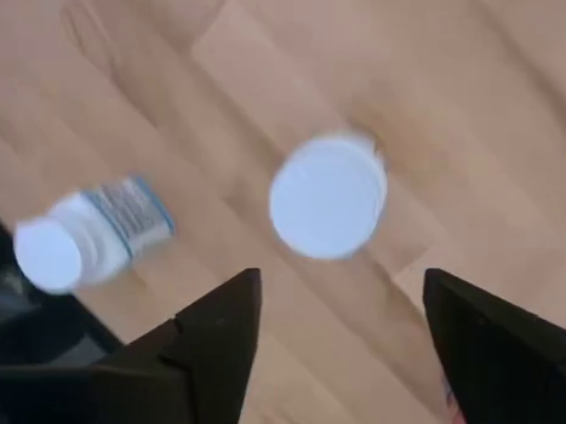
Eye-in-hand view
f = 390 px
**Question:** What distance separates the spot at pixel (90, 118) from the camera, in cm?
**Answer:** 27.0 centimeters

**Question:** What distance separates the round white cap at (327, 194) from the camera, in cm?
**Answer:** 14.4 centimeters

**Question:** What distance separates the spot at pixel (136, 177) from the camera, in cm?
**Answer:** 27.2 centimeters

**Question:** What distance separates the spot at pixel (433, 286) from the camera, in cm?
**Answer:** 9.7 centimeters

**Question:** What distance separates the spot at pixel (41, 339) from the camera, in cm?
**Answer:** 32.7 centimeters

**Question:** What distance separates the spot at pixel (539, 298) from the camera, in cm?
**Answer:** 22.5 centimeters

